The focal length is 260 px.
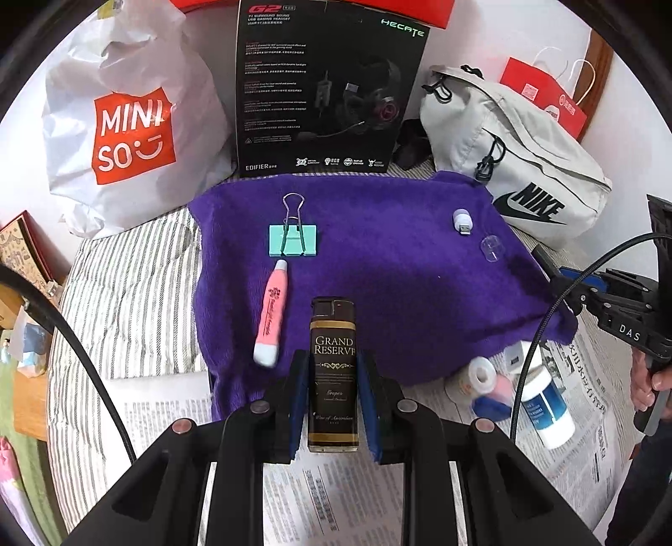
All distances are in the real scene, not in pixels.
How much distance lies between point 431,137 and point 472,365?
1.097ft

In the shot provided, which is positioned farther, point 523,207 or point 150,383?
point 523,207

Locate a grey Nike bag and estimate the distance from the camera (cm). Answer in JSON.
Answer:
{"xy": [516, 168], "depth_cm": 24.9}

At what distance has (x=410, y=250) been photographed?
0.248 m

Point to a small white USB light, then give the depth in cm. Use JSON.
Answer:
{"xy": [462, 220], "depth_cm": 27.0}

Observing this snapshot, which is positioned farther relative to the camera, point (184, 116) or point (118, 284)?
point (118, 284)

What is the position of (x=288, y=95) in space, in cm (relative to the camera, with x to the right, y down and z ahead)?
(-4.7, -21.3, 21.6)

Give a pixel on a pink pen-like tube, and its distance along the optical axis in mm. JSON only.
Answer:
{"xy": [272, 315], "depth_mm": 177}

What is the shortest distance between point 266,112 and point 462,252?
27.0 centimetres

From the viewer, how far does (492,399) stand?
157mm

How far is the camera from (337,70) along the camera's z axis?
0.202 m

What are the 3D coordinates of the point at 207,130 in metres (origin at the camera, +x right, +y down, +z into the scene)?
(-0.125, -0.162, 0.199)

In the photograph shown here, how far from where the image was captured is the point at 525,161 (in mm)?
245

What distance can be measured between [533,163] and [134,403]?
20.09 inches

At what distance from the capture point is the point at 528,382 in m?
0.158

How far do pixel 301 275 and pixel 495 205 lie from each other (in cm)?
29.6

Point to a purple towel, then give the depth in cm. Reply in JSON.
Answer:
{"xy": [399, 273], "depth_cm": 23.0}

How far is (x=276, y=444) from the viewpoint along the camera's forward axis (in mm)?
63

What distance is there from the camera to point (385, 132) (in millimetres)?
285

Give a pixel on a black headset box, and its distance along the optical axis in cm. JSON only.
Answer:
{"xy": [327, 92], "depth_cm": 22.4}

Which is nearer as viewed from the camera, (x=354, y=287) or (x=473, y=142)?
(x=354, y=287)

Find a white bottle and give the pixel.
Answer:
[546,408]

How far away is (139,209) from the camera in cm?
20.7
